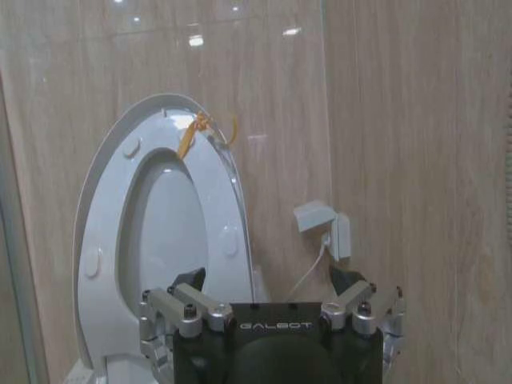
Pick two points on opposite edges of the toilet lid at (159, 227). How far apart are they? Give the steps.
Actual span ≈ 38.0 cm
Opposite edges: (74, 238), (245, 217)
Span in pixels = √((245 − 74)² + (238 − 217)²) = 172 px
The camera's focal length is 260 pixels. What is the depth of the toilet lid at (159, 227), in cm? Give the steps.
Distance = focal length × actual span / span in pixels = 260 × 38.0 / 172 = 57.4 cm
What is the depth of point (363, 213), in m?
0.713
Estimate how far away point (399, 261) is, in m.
0.557
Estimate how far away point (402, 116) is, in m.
0.507
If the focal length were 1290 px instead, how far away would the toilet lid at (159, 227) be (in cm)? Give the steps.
Distance = focal length × actual span / span in pixels = 1290 × 38.0 / 172 = 285.0 cm
